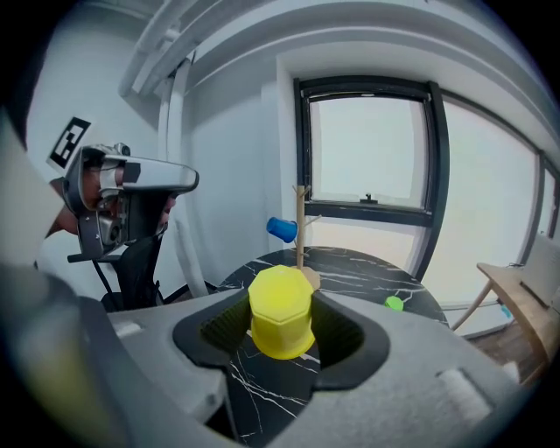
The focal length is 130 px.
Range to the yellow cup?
3.7 in.

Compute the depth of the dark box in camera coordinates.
No dark box in this image.

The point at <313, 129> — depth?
30.6 in.

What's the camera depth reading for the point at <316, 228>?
38.2 in.

